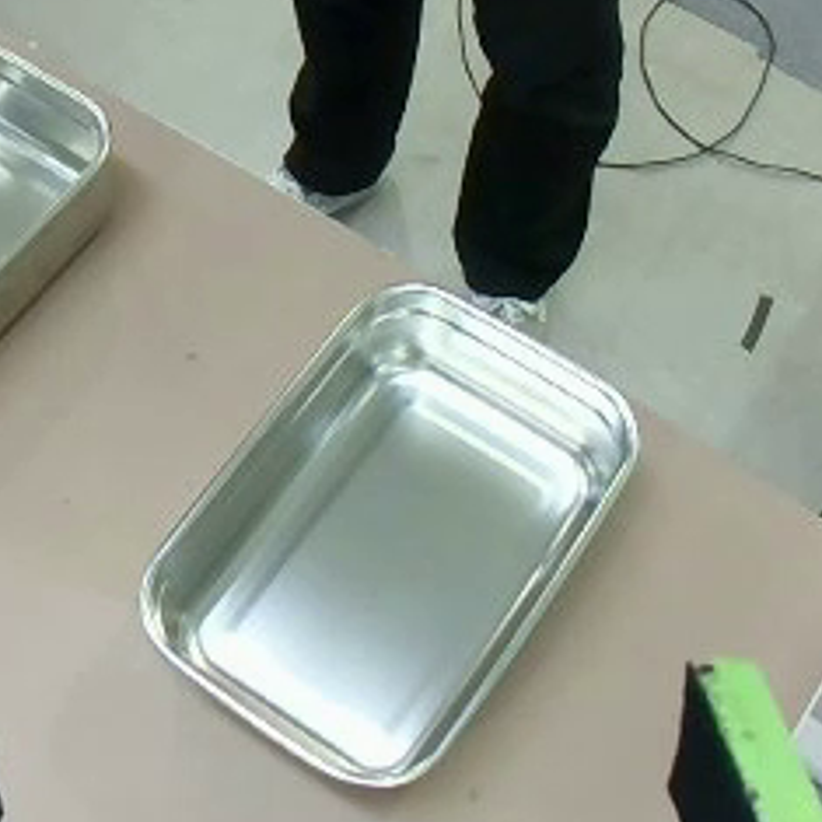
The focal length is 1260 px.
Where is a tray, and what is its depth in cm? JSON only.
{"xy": [372, 561], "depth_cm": 51.5}
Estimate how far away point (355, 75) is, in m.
1.416
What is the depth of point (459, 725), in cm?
43.4
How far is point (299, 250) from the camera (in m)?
0.584
